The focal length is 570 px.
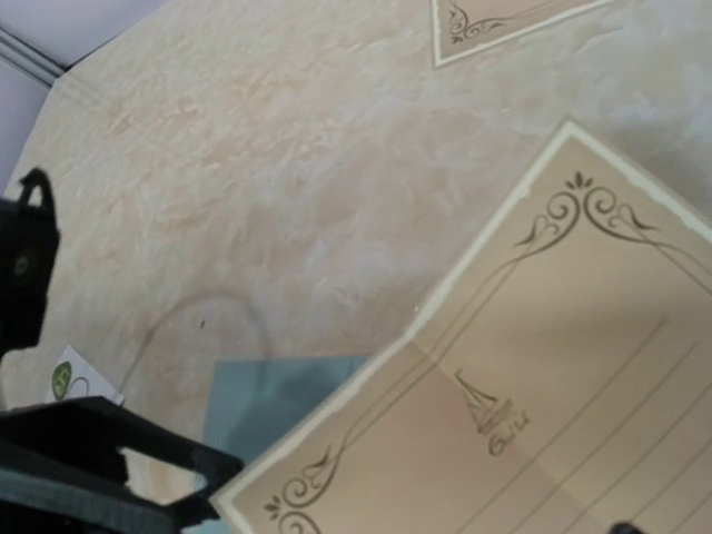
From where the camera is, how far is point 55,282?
50.3 centimetres

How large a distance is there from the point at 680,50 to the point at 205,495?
10.52 inches

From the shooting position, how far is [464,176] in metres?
0.27

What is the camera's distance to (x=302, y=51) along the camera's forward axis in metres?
0.40

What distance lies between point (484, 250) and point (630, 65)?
0.422ft

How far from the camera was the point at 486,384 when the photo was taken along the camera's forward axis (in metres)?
0.18

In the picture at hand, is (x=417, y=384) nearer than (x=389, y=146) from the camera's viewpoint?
Yes

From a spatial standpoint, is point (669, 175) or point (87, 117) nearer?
point (669, 175)

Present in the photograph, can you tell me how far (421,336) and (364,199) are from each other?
0.12 m

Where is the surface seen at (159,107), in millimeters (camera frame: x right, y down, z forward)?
(-179, -150, 508)

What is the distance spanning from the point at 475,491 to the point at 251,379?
0.15m

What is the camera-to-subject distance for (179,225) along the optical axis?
40.1 cm

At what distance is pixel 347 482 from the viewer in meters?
0.19

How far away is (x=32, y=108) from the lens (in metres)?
0.83

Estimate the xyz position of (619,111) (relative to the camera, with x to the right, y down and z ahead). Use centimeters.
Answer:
(11.7, -6.8, 22.8)

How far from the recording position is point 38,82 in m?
0.84

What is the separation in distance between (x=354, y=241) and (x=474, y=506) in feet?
0.50

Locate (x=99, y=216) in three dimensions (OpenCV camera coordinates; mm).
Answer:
(-231, -47, 495)

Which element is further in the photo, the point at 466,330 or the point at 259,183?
the point at 259,183

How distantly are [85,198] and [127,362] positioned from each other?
23.6cm

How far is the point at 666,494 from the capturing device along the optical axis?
15.4 cm

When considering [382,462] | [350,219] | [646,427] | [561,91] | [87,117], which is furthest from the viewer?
[87,117]

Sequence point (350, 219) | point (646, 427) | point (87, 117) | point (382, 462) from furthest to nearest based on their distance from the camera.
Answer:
point (87, 117), point (350, 219), point (382, 462), point (646, 427)
